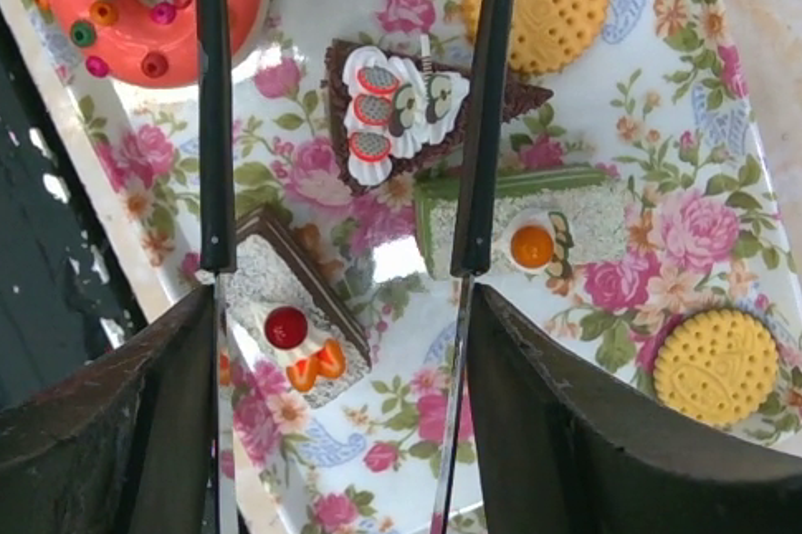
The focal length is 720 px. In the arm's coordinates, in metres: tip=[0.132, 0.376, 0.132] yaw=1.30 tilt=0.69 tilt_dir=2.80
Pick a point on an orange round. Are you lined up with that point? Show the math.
Orange round: at (533, 245)
Where the gripper would land, going straight down: (333, 201)
Error right in the picture ≈ 0.061 m
Error up in the picture ≈ -0.006 m
Picture right, in the arm's axes = (cos(yaw), sin(yaw)) = (cos(1.30), sin(1.30)) = (0.267, 0.964)
Picture up, in the arm's axes = (-sin(yaw), cos(yaw)) = (-0.964, 0.267)
Move = error right · picture right + error up · picture up = 0.061 · (0.267, 0.964) + (-0.006) · (-0.964, 0.267) = (0.022, 0.057) m
New position = tip + move = (0.132, 0.376) + (0.022, 0.057) = (0.154, 0.433) m
Length of the move = √(0.022² + 0.057²) = 0.061 m
Lined up (within 0.02 m)? 0.061 ≥ 0.02, so no
